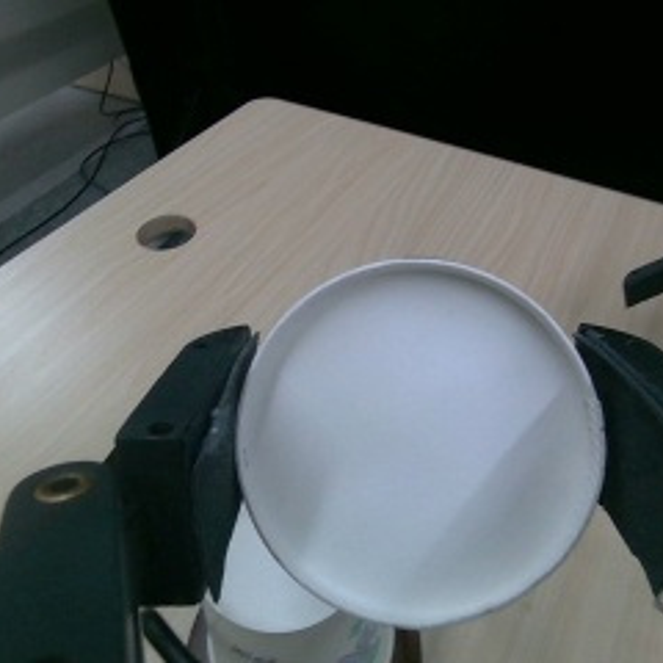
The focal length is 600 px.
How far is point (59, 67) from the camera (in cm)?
147.2
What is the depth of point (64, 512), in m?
0.06
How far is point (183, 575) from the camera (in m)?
0.07
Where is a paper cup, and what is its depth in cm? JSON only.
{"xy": [424, 435], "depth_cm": 8.8}
